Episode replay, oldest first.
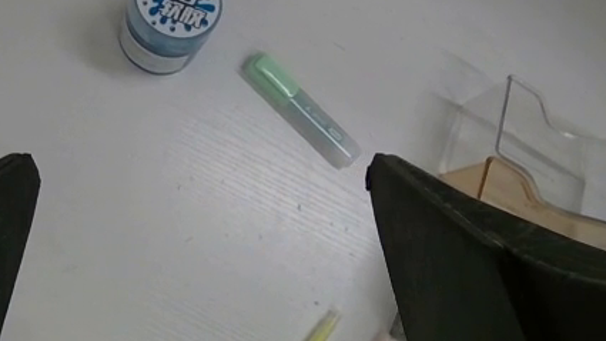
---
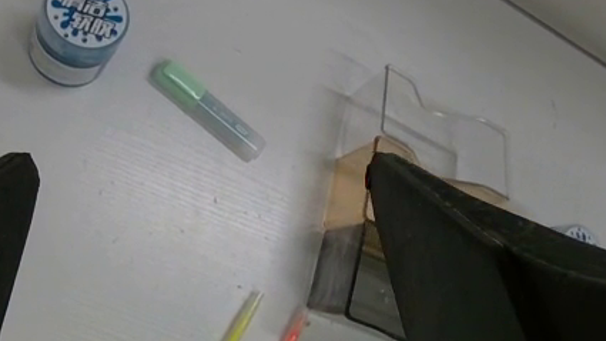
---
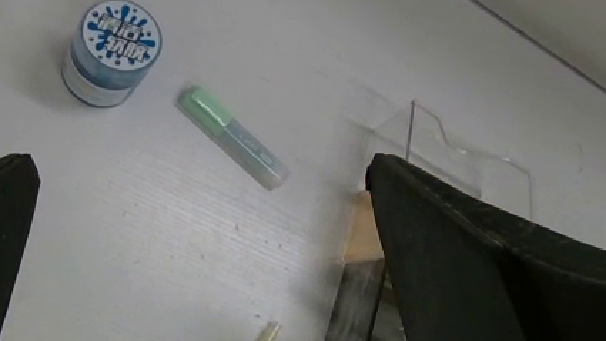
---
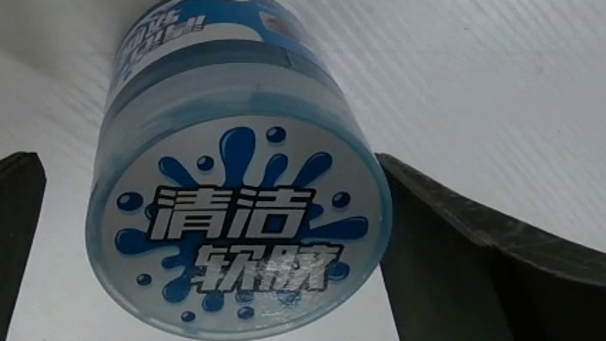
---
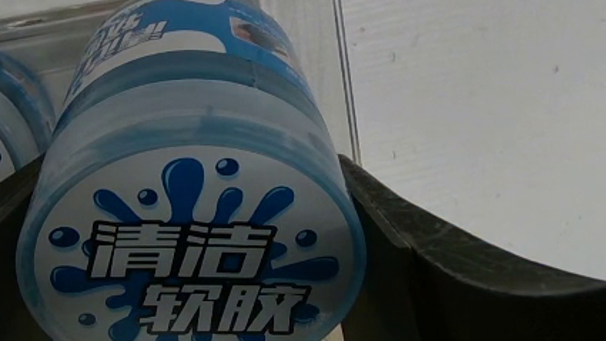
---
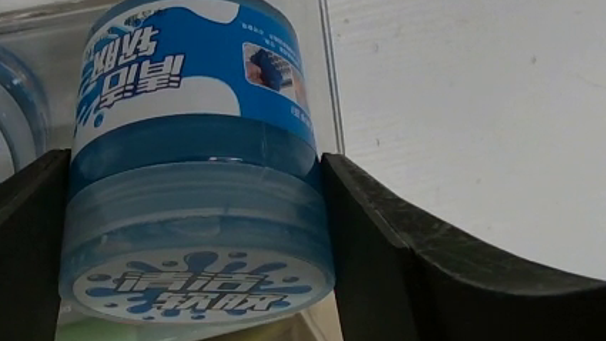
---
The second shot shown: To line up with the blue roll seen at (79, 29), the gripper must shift left.
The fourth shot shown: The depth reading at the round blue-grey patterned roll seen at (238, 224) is 11.0 cm.
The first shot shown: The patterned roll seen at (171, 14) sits 24.2 cm from the gripper's fingertips.
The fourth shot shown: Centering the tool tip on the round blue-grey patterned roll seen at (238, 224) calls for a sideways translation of 0.9 cm to the right.
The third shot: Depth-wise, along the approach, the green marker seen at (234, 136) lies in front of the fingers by 20.6 cm.
